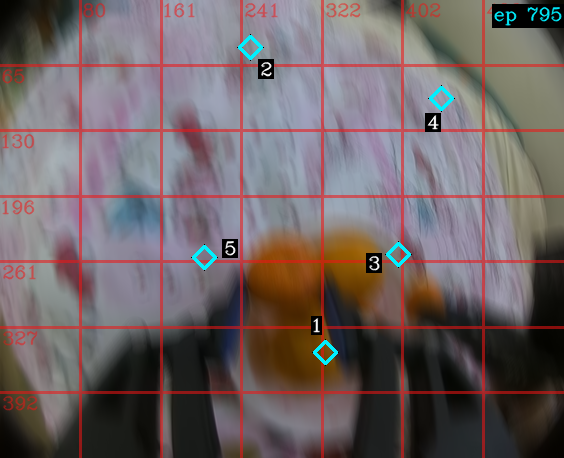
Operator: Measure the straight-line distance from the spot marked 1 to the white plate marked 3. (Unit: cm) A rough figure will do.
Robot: 13cm
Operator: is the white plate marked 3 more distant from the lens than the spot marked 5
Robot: yes
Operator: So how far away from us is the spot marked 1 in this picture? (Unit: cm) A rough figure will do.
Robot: 11cm
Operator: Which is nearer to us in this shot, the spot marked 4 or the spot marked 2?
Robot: the spot marked 2
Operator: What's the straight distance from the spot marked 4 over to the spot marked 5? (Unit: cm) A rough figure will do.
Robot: 75cm
